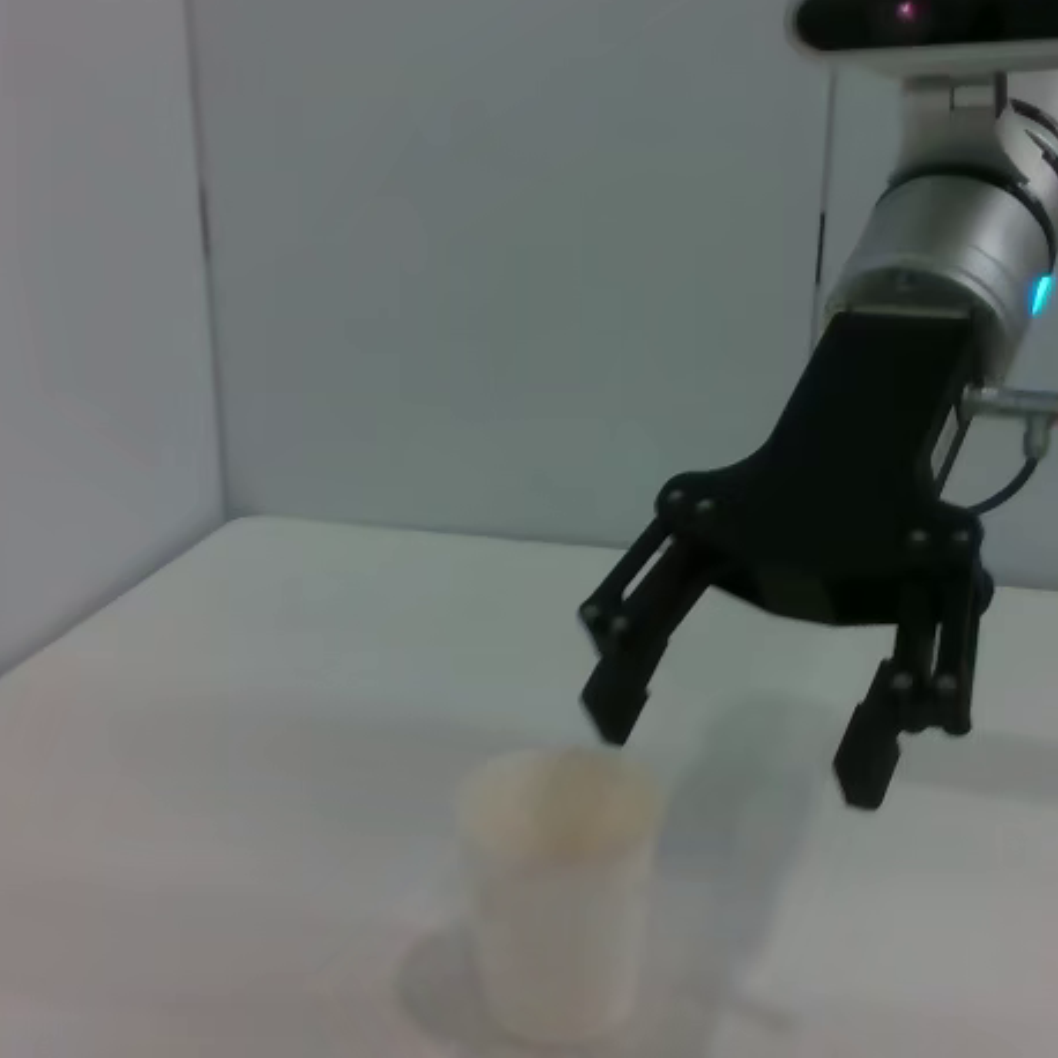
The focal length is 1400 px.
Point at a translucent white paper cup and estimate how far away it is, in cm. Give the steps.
Pixel: (555, 885)
Edge pixels: (470, 893), (645, 893)
Size in pixels = 645 - 470 = 175 px
Actual size ≈ 5.8 cm
Depth = focal length × actual size / size in pixels = 1400 × 5.8 / 175 = 46.4 cm
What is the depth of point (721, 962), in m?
0.524
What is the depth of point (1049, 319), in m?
0.830
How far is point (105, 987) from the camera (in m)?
0.499
